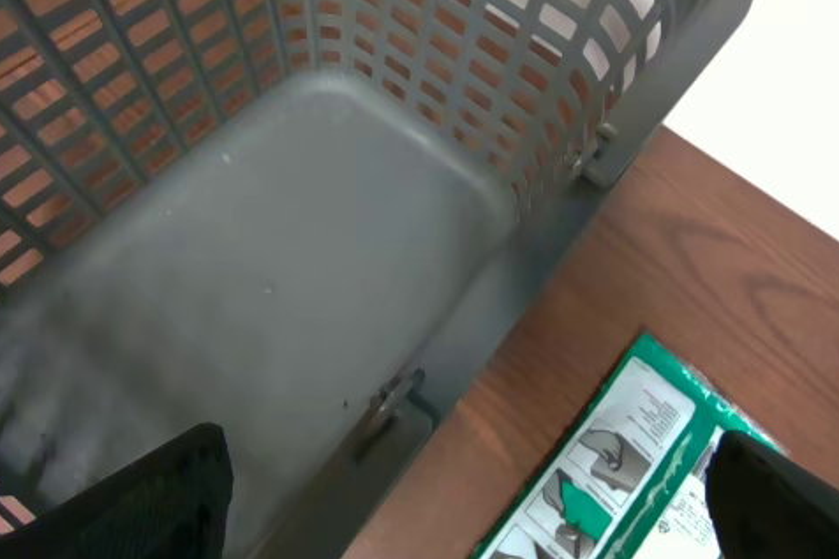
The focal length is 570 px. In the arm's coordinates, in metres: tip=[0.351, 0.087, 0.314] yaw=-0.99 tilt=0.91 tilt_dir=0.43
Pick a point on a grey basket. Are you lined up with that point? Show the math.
Grey basket: at (314, 272)
Spot straight below the gripper: (381, 512)
Gap right in the image ≈ -0.062 m
Gap up in the image ≈ 0.165 m
Image right, in the arm's axes = (cos(yaw), sin(yaw)) = (cos(-0.99), sin(-0.99)) = (0.549, -0.836)
Image up, in the arm's axes = (-sin(yaw), cos(yaw)) = (0.836, 0.549)
Move = gap right · image right + gap up · image up = -0.062 · (0.549, -0.836) + 0.165 · (0.836, 0.549) = (0.104, 0.142) m
Goal = tip + move = (0.351, 0.087) + (0.104, 0.142) = (0.455, 0.229) m
Length of the move = √(0.104² + 0.142²) = 0.176 m
Lined up (within 0.02 m)? 0.176 ≥ 0.02, so no
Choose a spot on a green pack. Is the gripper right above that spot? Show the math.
Green pack: at (607, 515)
Spot straight below the gripper: (381, 512)
Gap right in the image ≈ 0.153 m
Gap up in the image ≈ -0.001 m
Image right, in the arm's axes = (cos(yaw), sin(yaw)) = (cos(-0.99), sin(-0.99)) = (0.549, -0.836)
Image up, in the arm's axes = (-sin(yaw), cos(yaw)) = (0.836, 0.549)
Move = gap right · image right + gap up · image up = 0.153 · (0.549, -0.836) + (-0.001) · (0.836, 0.549) = (0.083, -0.128) m
Goal = tip + move = (0.351, 0.087) + (0.083, -0.128) = (0.434, -0.041) m
Length of the move = √(0.083² + (-0.128)²) = 0.153 m
Lined up (within 0.02 m)? 0.153 ≥ 0.02, so no
